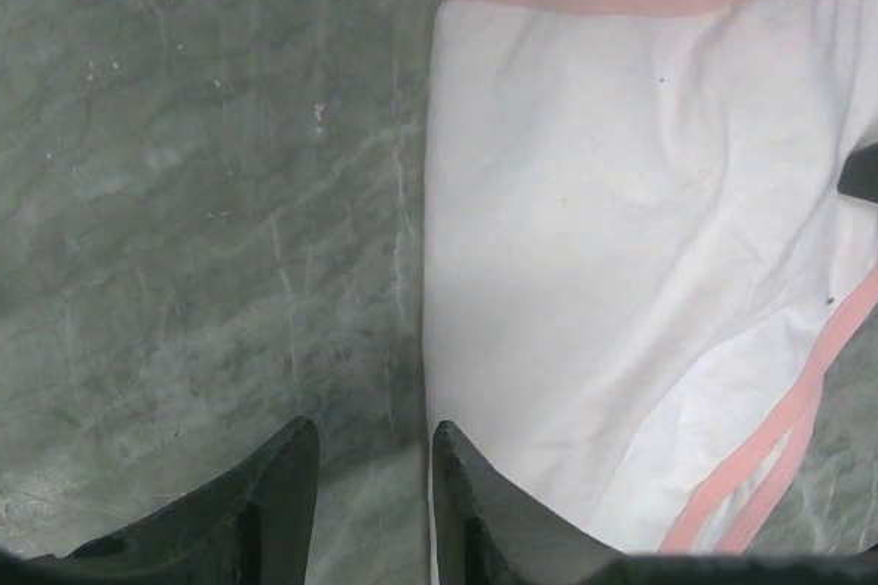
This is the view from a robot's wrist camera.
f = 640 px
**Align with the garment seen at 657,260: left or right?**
Right

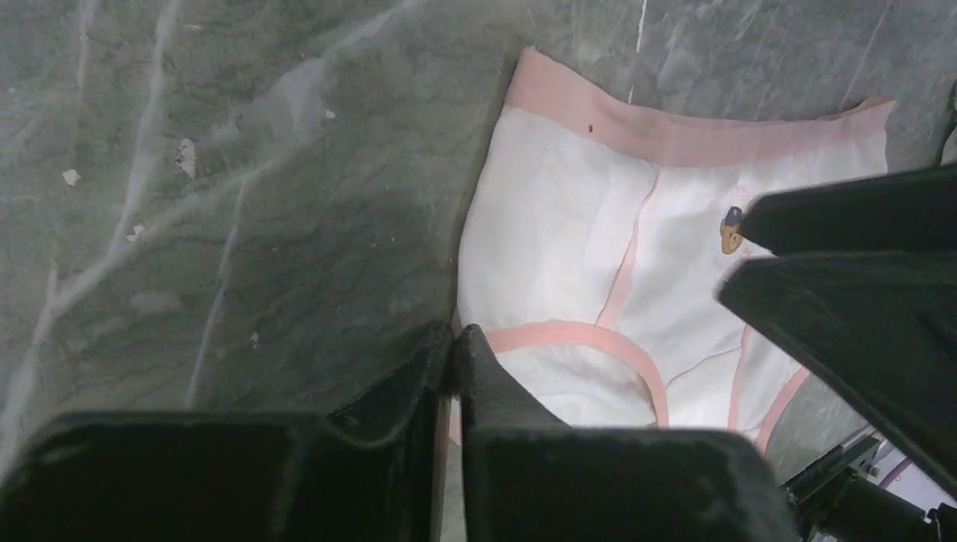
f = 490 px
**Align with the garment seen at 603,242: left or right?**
Right

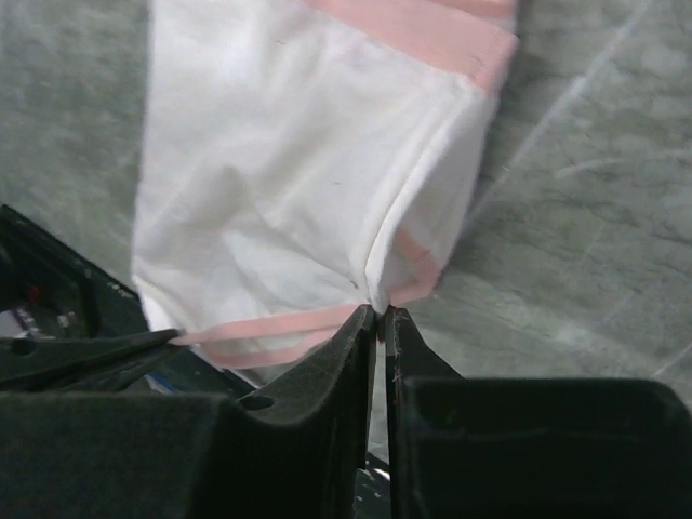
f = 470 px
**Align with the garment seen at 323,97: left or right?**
Left

